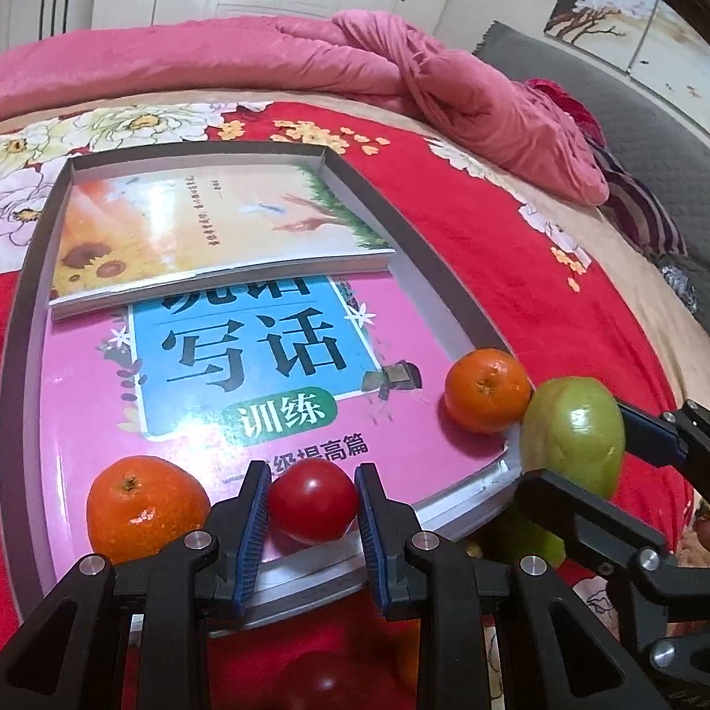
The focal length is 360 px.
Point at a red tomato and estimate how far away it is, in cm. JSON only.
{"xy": [311, 502], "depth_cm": 10.3}
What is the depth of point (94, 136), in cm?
24.5
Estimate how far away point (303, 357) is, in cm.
16.8
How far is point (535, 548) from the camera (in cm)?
12.2
